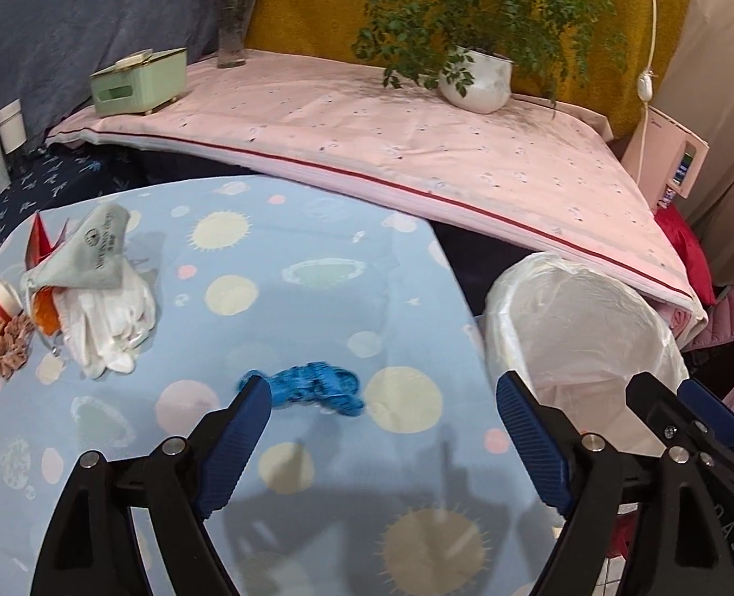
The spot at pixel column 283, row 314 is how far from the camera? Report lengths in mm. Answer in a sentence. The z-distance from the camera to the spot at pixel column 283, row 314 is 259 mm.
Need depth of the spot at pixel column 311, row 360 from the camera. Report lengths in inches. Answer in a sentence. From where the picture was taken, the spot at pixel column 311, row 360 is about 9.3 in away.
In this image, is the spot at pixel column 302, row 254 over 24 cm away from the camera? yes
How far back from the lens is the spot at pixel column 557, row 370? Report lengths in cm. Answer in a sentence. The estimated depth of the spot at pixel column 557, row 370 from the camera is 40.9 cm.
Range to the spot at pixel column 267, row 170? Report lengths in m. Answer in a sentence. The depth of the spot at pixel column 267, row 170 is 0.387 m.
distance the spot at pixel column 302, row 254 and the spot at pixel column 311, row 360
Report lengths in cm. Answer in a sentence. distance from the spot at pixel column 302, row 254 to the spot at pixel column 311, row 360 is roughly 11.3 cm
